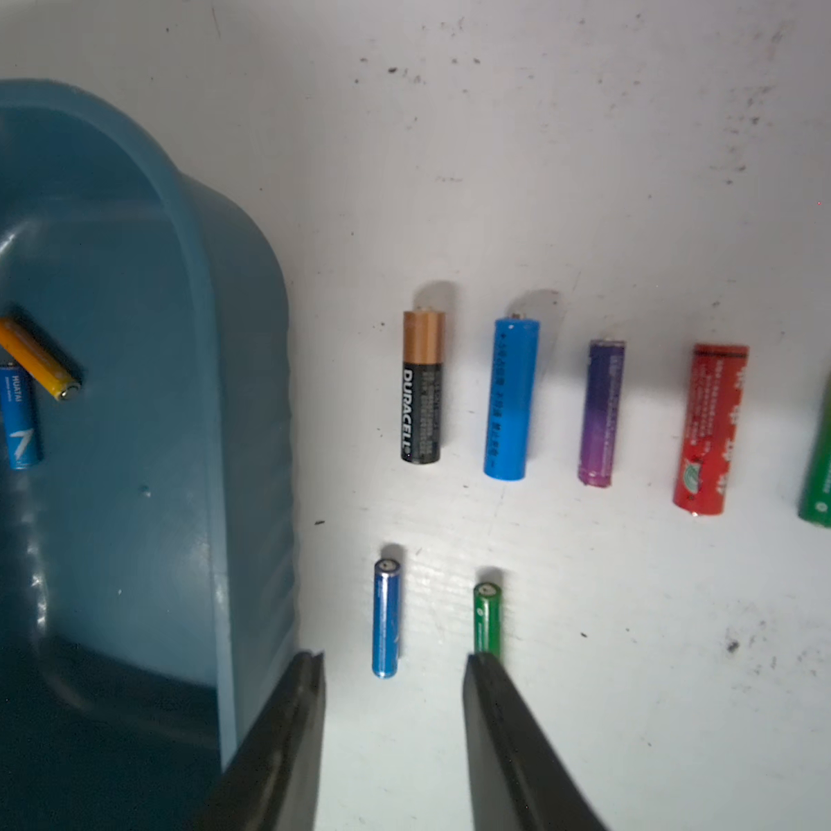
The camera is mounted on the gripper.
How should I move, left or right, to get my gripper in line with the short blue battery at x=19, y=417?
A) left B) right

A

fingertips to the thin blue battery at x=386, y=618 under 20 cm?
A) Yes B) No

A

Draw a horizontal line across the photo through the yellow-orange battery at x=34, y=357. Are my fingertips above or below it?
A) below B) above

A

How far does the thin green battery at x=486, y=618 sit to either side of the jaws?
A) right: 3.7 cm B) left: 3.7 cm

A

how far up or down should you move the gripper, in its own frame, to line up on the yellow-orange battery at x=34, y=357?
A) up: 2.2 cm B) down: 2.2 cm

A

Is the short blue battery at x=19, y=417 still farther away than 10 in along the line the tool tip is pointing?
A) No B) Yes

A

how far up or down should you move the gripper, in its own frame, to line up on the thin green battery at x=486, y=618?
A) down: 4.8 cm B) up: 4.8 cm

A

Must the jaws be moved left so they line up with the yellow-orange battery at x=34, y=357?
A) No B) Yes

B

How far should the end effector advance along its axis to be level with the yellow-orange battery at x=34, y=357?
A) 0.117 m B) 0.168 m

A

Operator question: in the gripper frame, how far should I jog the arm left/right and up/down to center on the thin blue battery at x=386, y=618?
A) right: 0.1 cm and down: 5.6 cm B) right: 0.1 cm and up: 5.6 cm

A

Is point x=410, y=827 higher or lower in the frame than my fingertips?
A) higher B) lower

B

